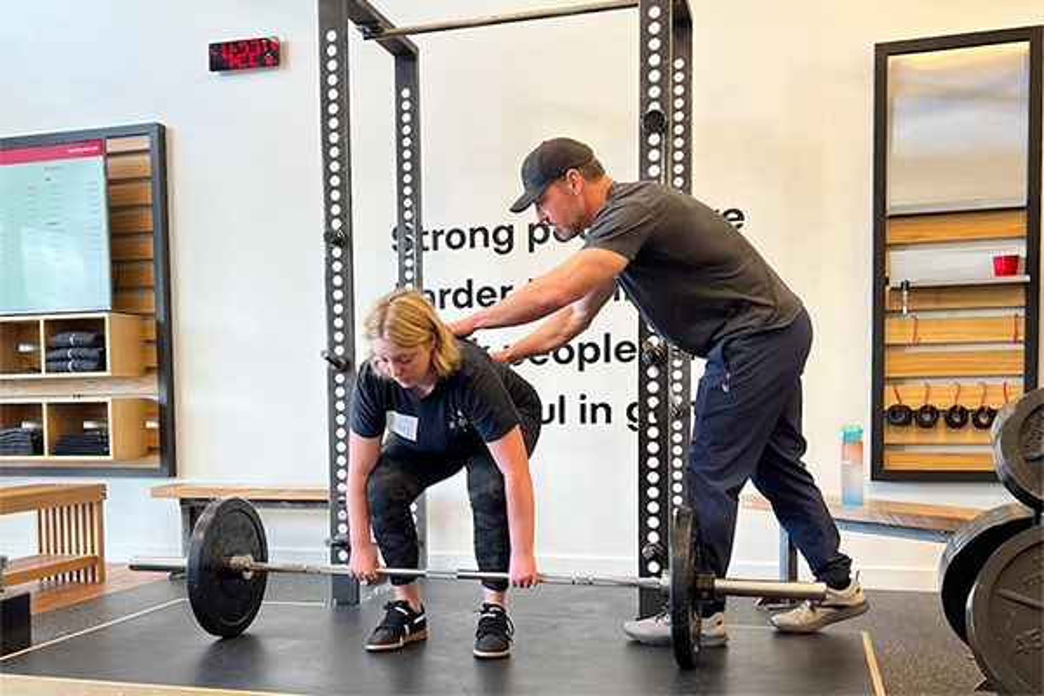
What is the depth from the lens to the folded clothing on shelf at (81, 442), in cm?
413.7
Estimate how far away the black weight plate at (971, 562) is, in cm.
191.8
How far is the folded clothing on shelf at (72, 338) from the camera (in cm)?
406.6
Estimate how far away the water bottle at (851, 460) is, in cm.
318.2
